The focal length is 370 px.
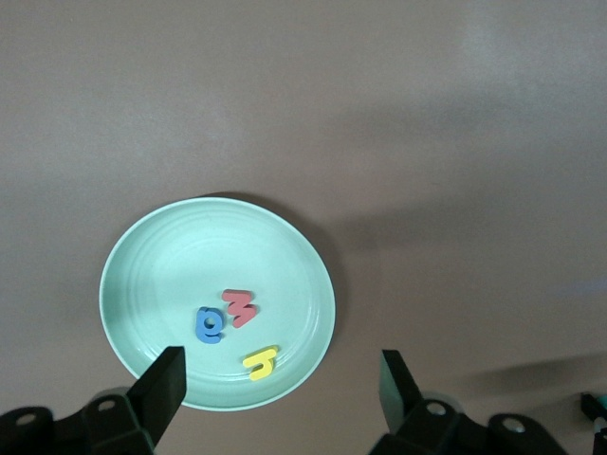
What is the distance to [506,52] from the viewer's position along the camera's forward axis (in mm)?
290

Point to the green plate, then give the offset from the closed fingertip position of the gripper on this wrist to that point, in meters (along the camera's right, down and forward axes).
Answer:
[141,274], offset (-0.134, -0.025, 0.158)

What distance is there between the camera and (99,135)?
296 mm

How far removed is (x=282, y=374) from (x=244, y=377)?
3.7 centimetres

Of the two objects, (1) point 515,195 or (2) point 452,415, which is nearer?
(2) point 452,415

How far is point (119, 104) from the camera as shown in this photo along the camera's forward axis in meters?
0.291

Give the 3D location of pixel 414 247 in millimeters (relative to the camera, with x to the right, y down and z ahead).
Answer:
(97, 15, 330)

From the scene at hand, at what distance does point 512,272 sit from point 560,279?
4.8 cm

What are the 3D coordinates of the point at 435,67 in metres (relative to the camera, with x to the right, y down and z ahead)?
(0.103, -0.131, 0.291)

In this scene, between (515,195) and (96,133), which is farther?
(515,195)

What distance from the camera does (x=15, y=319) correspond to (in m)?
0.336

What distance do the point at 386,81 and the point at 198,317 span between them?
25.6cm

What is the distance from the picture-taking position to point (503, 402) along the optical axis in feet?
1.240

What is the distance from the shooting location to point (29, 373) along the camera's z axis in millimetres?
351

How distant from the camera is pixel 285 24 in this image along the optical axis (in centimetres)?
27.9

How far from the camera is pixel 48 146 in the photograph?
11.72 inches

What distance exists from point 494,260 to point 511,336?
0.279 ft

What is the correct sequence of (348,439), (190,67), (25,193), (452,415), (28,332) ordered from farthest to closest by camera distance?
(348,439)
(28,332)
(25,193)
(190,67)
(452,415)
